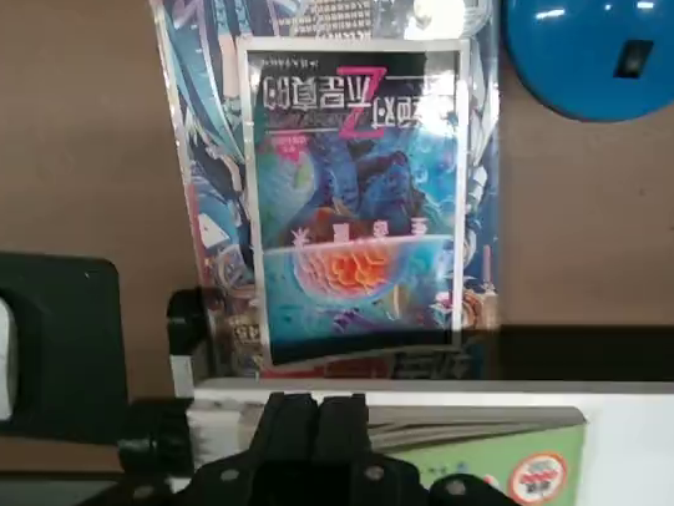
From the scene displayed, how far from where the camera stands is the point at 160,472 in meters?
0.242

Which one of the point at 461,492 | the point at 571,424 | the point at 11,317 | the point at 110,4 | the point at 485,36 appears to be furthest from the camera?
the point at 11,317

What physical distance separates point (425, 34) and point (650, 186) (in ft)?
0.595

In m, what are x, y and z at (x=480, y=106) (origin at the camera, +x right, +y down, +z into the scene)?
(0.091, -0.093, 0.306)

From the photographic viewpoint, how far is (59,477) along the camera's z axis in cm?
40.8

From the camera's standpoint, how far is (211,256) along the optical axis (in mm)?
348

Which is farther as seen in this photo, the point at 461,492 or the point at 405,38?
the point at 405,38

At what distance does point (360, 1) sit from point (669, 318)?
305 mm

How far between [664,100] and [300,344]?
11.04 inches

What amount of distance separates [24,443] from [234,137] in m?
0.322

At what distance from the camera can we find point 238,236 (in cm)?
34.2

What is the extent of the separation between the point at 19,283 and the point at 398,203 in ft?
0.960

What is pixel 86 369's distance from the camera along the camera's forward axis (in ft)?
1.258

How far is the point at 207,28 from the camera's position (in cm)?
31.0

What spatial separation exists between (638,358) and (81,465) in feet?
1.504

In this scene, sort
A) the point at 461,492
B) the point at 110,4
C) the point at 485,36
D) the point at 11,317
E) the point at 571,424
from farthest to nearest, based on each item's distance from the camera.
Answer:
1. the point at 11,317
2. the point at 110,4
3. the point at 485,36
4. the point at 571,424
5. the point at 461,492

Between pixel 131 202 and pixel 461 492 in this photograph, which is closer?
pixel 461 492

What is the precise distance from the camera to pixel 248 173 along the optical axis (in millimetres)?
288

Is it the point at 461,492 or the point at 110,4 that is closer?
the point at 461,492

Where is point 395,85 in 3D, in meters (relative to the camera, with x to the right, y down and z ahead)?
(0.036, -0.103, 0.298)

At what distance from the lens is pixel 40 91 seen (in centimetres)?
33.5

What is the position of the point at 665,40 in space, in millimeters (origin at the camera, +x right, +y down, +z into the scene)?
(200, -129, 290)

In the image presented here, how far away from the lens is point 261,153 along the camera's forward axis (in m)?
0.287
